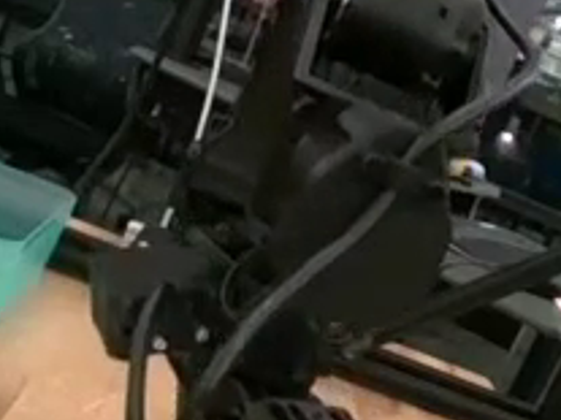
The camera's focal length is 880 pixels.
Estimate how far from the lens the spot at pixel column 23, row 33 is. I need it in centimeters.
298.5 cm
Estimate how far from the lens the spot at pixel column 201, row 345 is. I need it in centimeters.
38.3 cm
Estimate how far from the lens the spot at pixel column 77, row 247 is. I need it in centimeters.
77.9 cm
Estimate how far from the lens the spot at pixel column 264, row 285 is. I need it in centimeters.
36.6 cm
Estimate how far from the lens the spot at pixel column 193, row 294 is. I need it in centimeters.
37.7 cm
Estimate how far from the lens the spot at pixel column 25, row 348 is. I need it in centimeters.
58.3 cm
